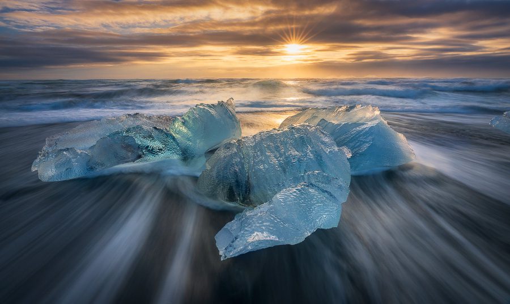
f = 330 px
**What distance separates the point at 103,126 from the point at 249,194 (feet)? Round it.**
Estimated: 4 feet.

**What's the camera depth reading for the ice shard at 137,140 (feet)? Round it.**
The camera is 6 feet from the ice shard at 137,140.

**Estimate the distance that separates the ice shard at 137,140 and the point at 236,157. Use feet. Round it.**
2 feet or so.

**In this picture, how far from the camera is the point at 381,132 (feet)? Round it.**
That's 6 feet.

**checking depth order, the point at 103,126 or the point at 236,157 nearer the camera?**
That would be the point at 236,157.

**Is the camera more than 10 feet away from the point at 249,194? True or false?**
false

